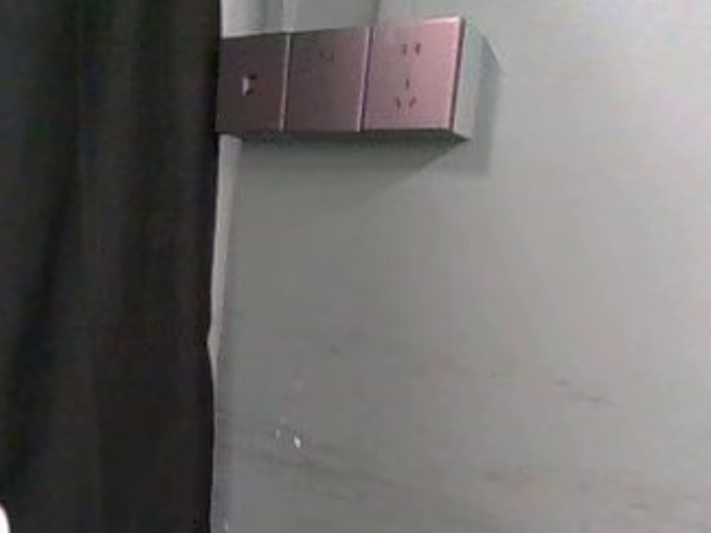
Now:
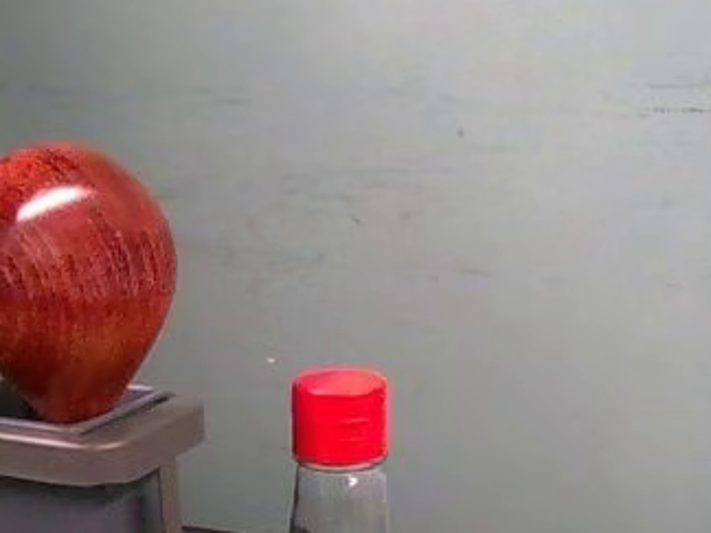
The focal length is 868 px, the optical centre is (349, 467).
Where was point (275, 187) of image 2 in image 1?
[621, 497]
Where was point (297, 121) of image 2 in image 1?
[662, 435]
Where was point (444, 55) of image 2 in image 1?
out of view
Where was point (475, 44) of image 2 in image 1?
out of view
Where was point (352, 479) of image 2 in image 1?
out of view
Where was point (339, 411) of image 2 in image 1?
out of view
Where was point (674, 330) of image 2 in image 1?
out of view
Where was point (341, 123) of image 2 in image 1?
out of view
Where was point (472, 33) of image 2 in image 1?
out of view
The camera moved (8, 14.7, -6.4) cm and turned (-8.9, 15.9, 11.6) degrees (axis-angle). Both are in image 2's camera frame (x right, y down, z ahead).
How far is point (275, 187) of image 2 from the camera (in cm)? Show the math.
Match in image 1: (621, 497)
Lens distortion: small
Corrected for the turn = (621, 497) rotated by (8.9, -15.9, -11.6) degrees = (361, 334)
Shift in y = 334 - 187 = 147 px
Pixels from centre = 334 - 467 = -133 px
Depth = (focal length · move down - pixels from centre · move ahead) / shift = (868 · 14.7 - (-133) · (-6.4)) / 147 = (12759.6 - 851.2) / 147 = 11908.4 / 147 = 81.0 cm
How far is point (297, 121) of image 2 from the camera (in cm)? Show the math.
Match in image 1: (662, 435)
Lens distortion: small
Corrected for the turn = (662, 435) rotated by (8.9, -15.9, -11.6) degrees = (388, 267)
Shift in y = 267 - 121 = 146 px
Pixels from centre = 267 - 467 = -200 px
Depth = (focal length · move down - pixels from centre · move ahead) / shift = (868 · 14.7 - (-200) · (-6.4)) / 146 = (12759.6 - 1280) / 146 = 11479.6 / 146 = 78.6 cm
